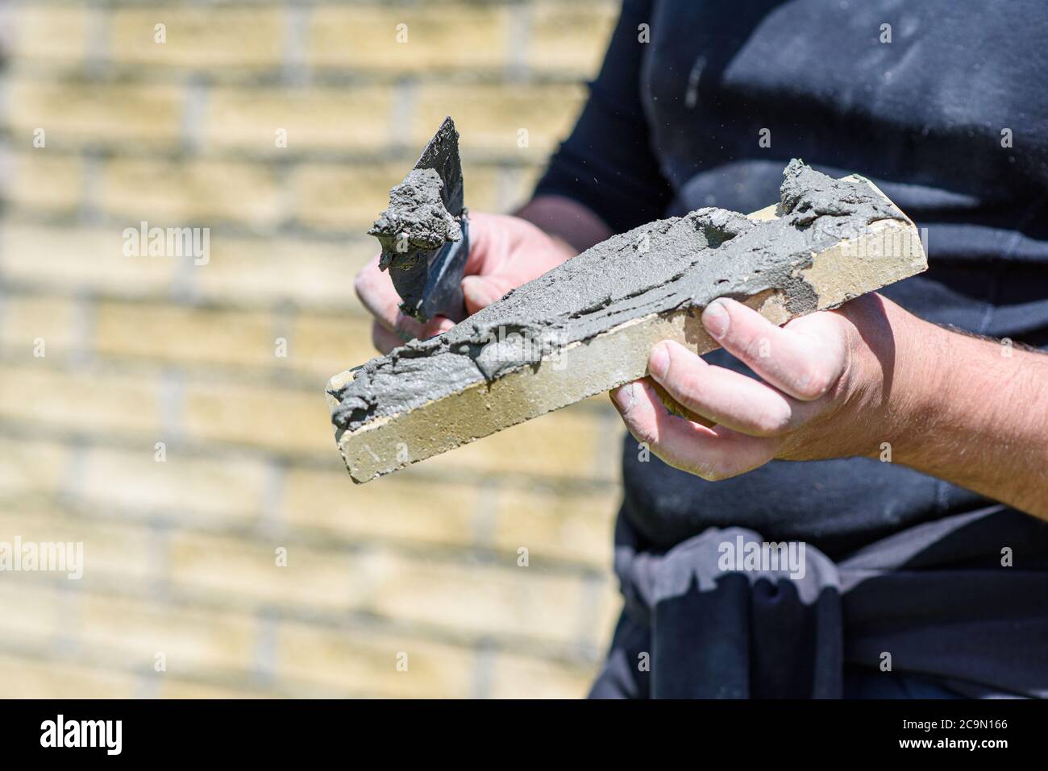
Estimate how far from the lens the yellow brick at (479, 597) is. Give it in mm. 1612 millimetres
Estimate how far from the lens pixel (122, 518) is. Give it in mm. 1750 millimetres
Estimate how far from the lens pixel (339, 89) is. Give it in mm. 1595 millimetres
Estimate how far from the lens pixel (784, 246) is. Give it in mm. 960 millimetres
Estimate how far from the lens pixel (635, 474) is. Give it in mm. 1213 millimetres
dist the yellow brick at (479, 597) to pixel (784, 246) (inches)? 29.7 inches
